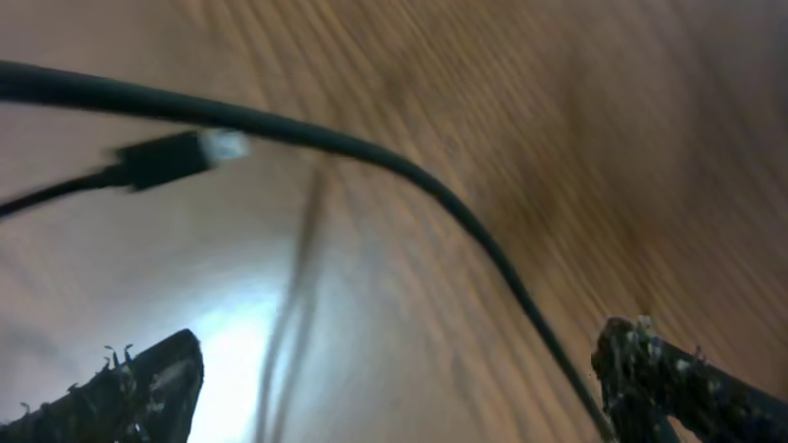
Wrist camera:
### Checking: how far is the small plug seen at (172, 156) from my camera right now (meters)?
0.242 m

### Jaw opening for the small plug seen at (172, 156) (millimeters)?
27 mm

